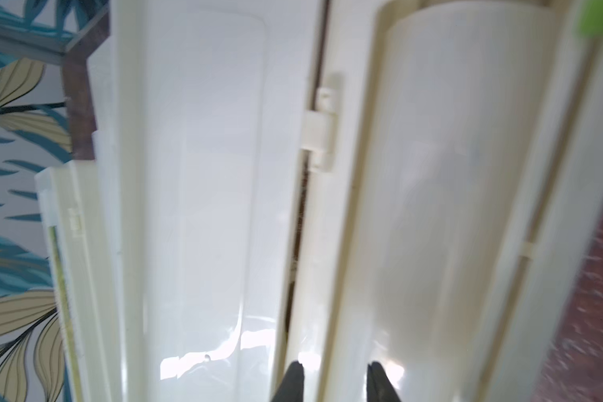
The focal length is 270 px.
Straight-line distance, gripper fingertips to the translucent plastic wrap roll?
about 10.9 centimeters
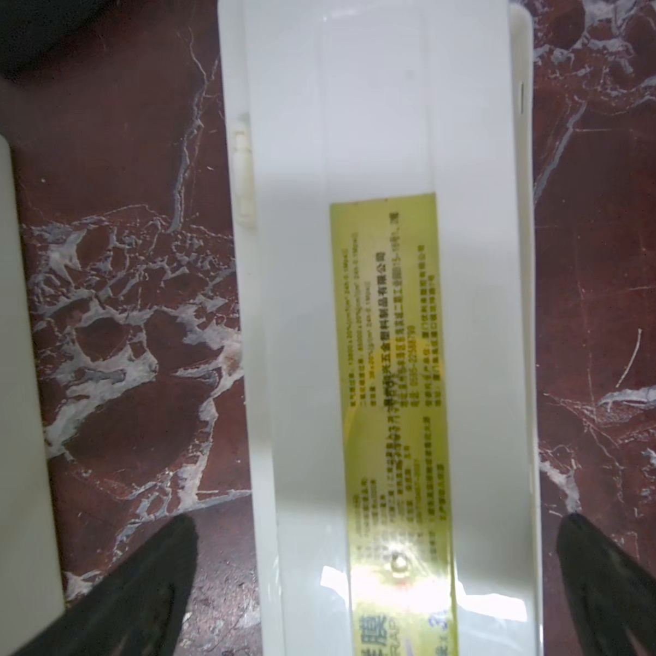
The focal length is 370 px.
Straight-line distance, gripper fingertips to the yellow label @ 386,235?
about 7.5 centimeters
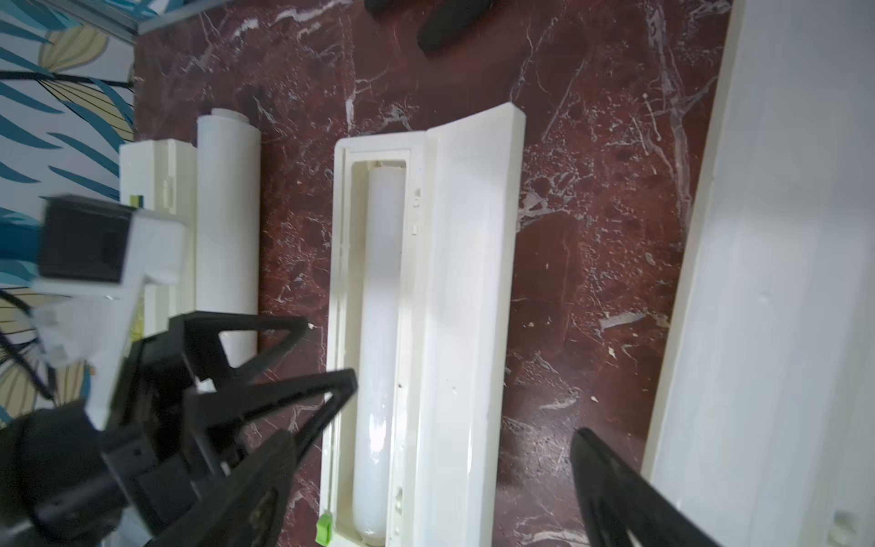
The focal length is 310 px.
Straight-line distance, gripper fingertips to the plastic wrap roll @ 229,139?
about 40.1 centimeters
